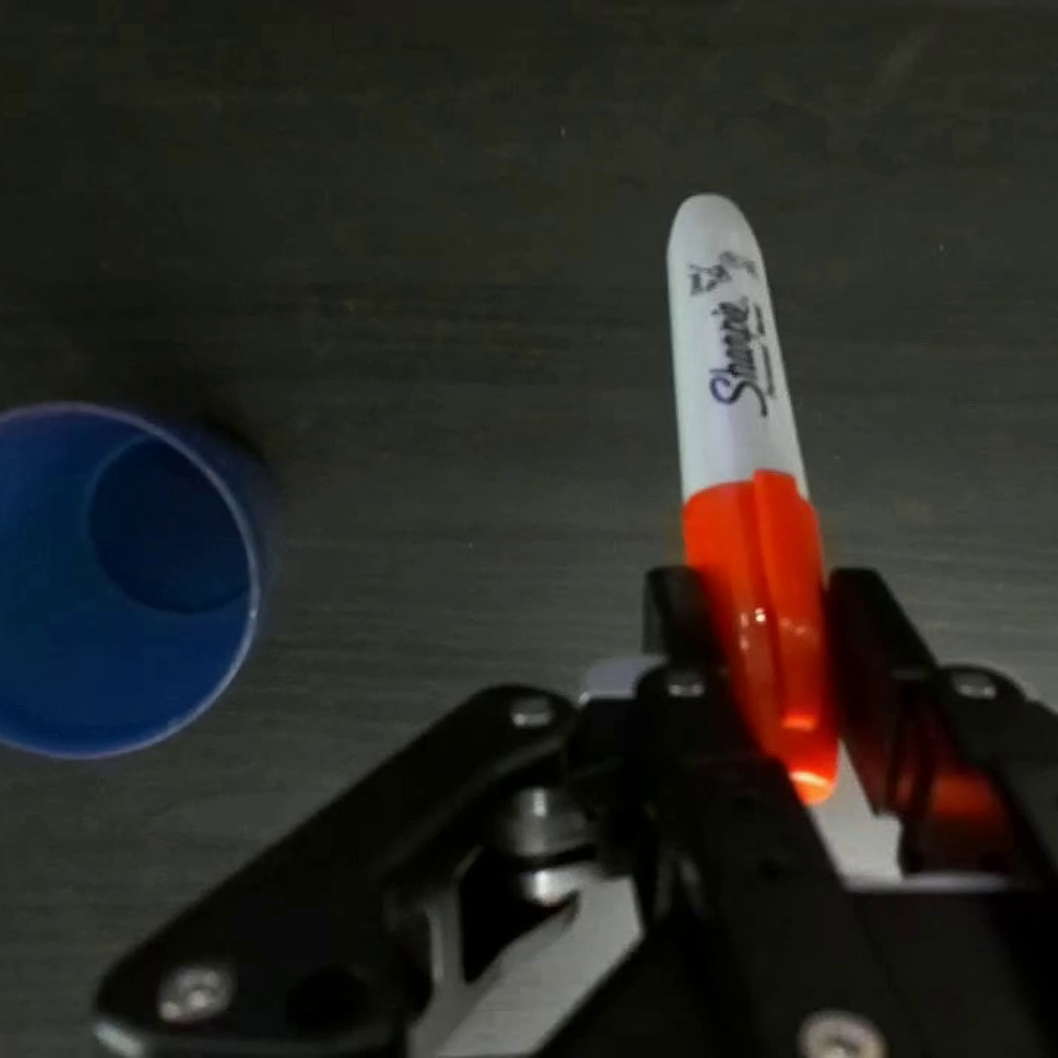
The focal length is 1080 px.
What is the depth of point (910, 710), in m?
0.13
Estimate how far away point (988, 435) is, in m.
0.32
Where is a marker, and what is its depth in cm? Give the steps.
Pixel: (753, 538)
Endpoints: (684, 505), (806, 493)
Size in pixels = √((806 − 684)² + (505 − 493)²) = 123 px
Physical size ≈ 2.0 cm
Distance from the camera = focal length × physical size ÷ size in pixels = 1080 × 2.0 ÷ 123 = 17.6 cm
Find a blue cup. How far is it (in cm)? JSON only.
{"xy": [74, 556], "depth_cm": 29.4}
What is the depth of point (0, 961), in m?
0.32
